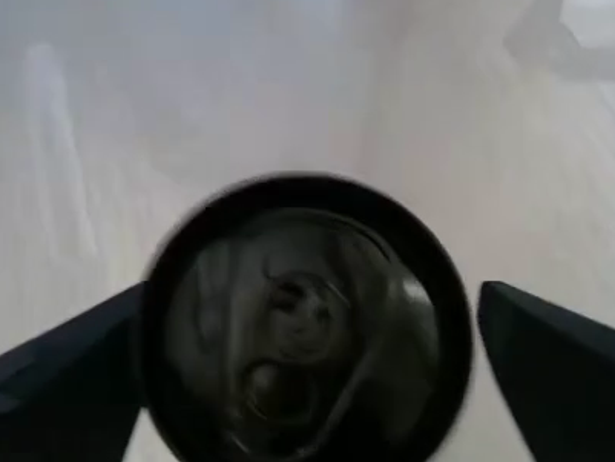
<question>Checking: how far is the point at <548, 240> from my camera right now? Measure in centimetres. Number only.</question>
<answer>25.6</answer>
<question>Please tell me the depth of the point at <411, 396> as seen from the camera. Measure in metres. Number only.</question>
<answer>0.091</answer>
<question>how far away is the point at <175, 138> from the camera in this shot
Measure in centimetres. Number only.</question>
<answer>27.5</answer>
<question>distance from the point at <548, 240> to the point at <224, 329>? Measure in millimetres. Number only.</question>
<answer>210</answer>
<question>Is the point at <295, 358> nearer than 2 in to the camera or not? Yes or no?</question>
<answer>No</answer>
